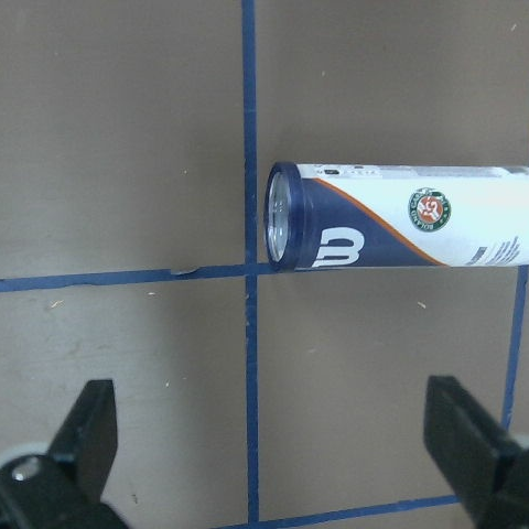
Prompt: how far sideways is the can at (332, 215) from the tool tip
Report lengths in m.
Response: right: 0.048 m

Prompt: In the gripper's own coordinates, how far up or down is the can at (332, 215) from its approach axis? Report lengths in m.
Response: up: 0.033 m

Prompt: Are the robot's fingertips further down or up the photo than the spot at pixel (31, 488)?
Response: up

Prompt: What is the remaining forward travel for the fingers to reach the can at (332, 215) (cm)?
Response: 18.3 cm

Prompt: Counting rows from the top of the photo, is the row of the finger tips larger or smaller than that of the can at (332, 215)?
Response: larger

